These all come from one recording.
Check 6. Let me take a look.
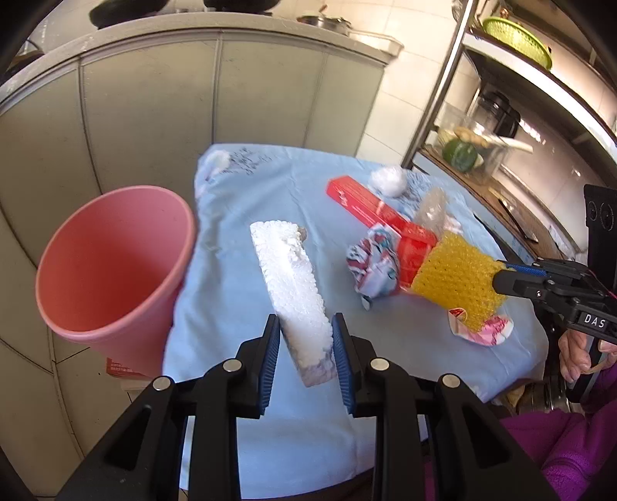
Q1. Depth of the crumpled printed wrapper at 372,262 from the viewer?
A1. About 21.4 cm.

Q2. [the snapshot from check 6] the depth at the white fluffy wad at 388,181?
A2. Roughly 35.3 cm from the viewpoint.

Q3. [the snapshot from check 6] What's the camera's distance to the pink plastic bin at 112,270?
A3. 28.8 cm from the camera.

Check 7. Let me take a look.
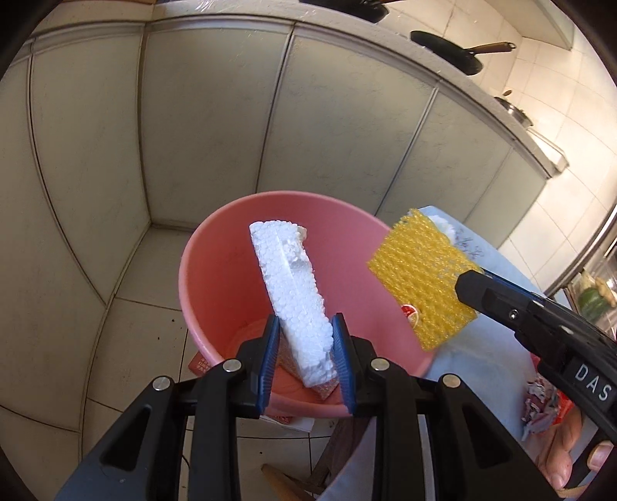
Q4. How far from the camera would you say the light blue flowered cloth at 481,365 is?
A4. Looks like 17.3 cm.

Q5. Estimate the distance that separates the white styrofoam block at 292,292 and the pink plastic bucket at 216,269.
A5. Looks like 11.5 cm.

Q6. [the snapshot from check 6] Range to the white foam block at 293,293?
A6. It's roughly 12.7 cm from the lens.

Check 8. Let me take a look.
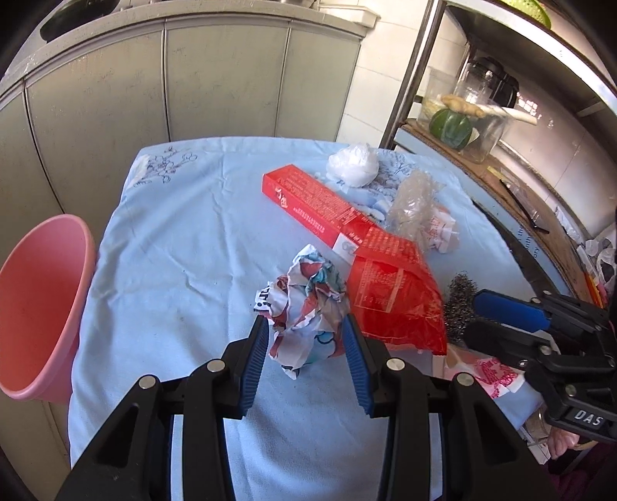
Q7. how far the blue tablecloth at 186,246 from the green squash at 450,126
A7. I get 51.3 cm.

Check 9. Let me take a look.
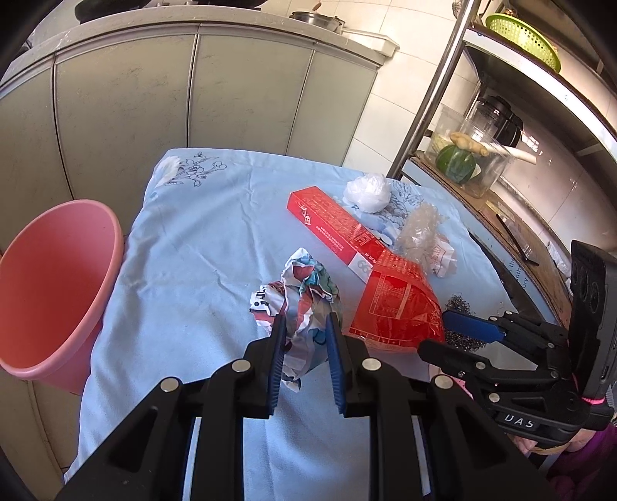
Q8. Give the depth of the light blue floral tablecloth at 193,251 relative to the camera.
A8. Its depth is about 20.8 cm.

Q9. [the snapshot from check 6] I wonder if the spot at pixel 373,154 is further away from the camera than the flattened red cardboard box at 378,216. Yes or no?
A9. Yes

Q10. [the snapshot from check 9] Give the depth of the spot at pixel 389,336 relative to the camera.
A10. Estimated at 17.4 cm.

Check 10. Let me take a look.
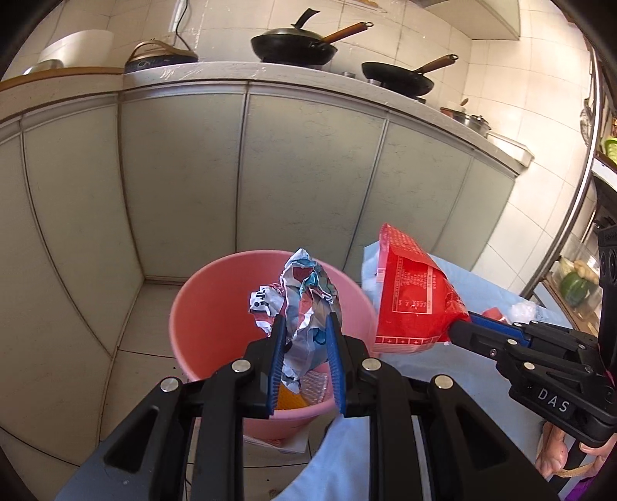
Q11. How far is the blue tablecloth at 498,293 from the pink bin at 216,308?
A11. That's roughly 50.1 cm.

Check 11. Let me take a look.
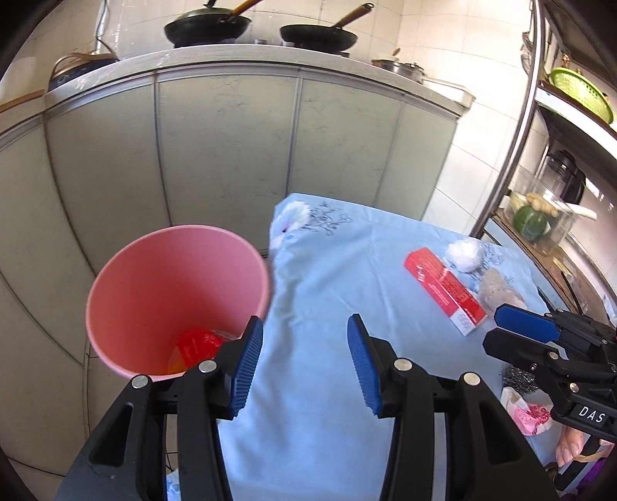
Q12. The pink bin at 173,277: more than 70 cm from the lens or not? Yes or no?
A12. No

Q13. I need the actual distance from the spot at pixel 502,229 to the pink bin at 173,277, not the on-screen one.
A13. Approximately 71.7 cm.

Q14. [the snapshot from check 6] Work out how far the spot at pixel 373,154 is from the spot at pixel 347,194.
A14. roughly 96.0 cm

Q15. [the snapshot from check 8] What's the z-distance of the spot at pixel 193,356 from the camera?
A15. The depth is 13.9 cm.

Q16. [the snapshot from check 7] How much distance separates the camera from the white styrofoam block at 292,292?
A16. The camera is 12.7 cm from the white styrofoam block at 292,292.

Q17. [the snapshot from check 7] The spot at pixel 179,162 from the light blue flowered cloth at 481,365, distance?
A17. Close to 78.3 cm.

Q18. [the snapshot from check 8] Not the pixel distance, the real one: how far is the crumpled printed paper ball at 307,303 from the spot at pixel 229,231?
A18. Estimated: 12.5 cm.

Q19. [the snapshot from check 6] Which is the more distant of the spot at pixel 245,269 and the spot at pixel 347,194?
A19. The spot at pixel 347,194 is the more distant one.

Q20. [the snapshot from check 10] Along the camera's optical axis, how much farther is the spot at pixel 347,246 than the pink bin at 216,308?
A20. 54.3 cm behind.

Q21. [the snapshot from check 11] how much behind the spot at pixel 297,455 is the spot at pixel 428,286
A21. My estimate is 15.2 cm.

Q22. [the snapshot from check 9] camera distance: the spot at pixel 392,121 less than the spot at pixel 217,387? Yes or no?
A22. No

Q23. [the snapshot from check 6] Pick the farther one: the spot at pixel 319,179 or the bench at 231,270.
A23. the spot at pixel 319,179

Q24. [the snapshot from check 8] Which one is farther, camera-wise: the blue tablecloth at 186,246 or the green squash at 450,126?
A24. Farther: the green squash

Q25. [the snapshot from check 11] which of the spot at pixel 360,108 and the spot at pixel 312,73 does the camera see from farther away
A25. the spot at pixel 360,108

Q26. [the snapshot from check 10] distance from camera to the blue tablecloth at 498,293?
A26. Maybe 35.4 cm.

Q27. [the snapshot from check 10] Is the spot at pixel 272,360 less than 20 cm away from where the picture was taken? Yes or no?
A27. Yes

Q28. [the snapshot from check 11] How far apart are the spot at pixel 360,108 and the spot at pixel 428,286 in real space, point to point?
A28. It's about 64.4 cm.

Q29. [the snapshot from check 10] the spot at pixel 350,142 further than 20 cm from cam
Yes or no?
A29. Yes

